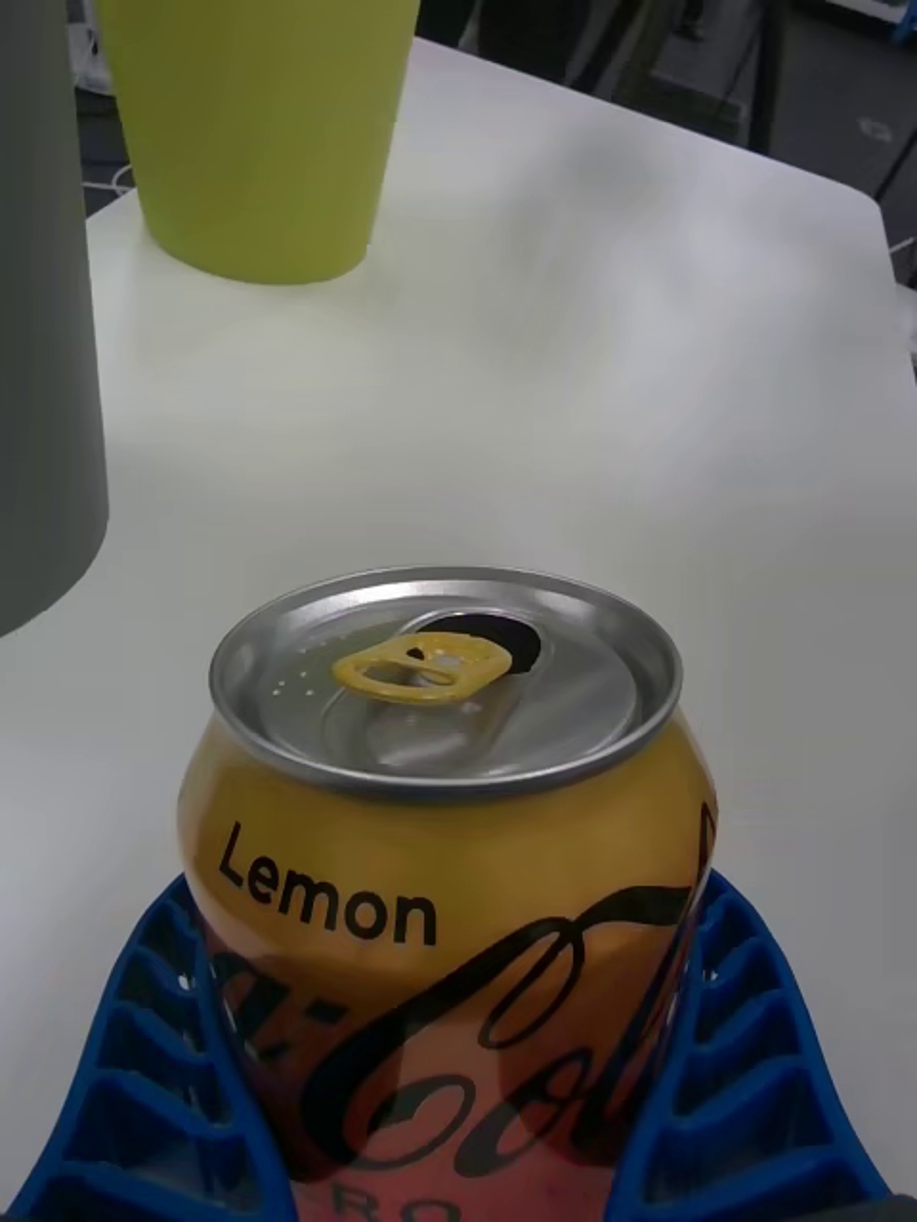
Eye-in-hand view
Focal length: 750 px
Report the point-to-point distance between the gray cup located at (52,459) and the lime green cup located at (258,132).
about 10.3 in
